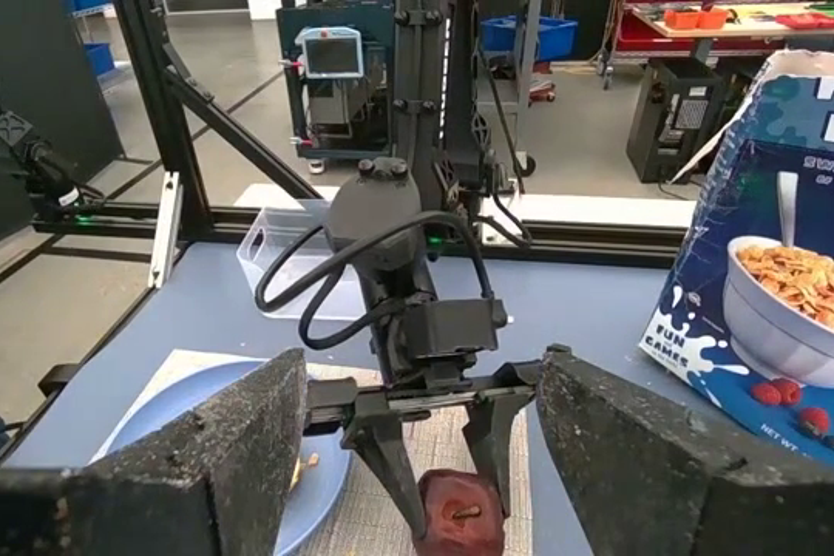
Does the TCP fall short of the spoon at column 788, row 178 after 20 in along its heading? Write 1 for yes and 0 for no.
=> 0
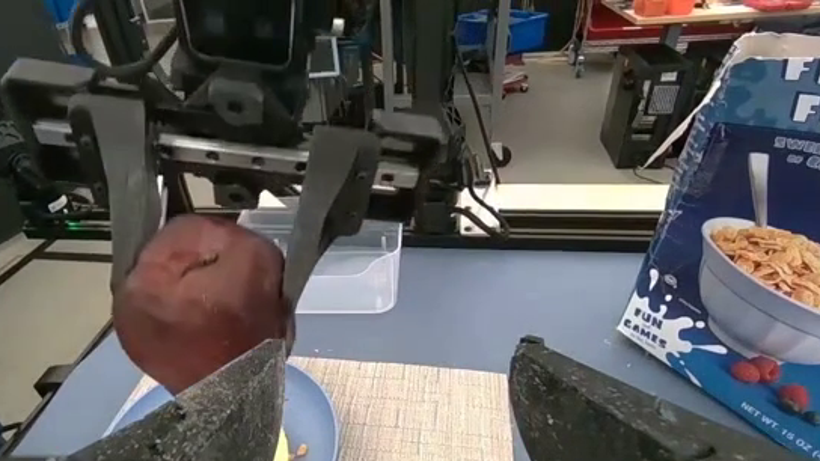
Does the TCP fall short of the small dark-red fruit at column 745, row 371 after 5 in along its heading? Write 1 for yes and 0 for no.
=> 1
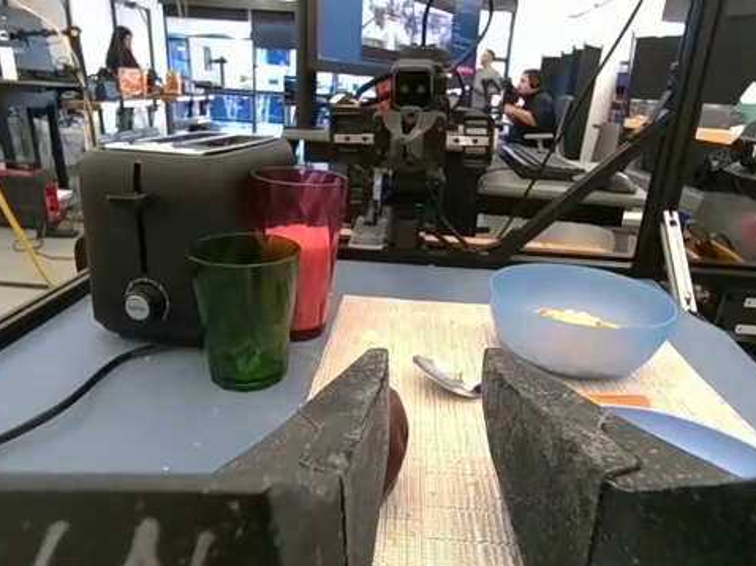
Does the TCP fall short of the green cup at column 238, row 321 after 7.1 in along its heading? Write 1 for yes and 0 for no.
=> 1
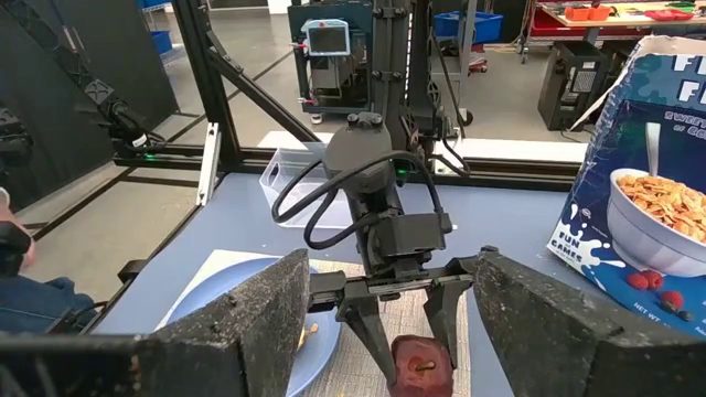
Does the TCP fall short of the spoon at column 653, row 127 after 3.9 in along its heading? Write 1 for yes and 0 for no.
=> 1
